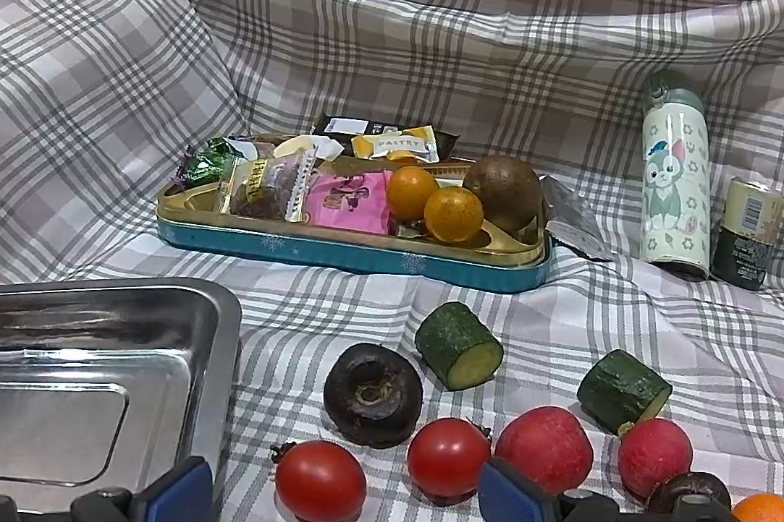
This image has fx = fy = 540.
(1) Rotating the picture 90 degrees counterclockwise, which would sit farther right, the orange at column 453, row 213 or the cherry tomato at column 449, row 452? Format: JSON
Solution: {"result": "the cherry tomato"}
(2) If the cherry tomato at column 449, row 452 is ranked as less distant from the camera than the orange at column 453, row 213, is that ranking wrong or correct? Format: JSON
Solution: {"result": "correct"}
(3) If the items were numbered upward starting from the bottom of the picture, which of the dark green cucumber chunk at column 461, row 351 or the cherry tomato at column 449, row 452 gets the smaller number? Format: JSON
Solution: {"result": "the cherry tomato"}
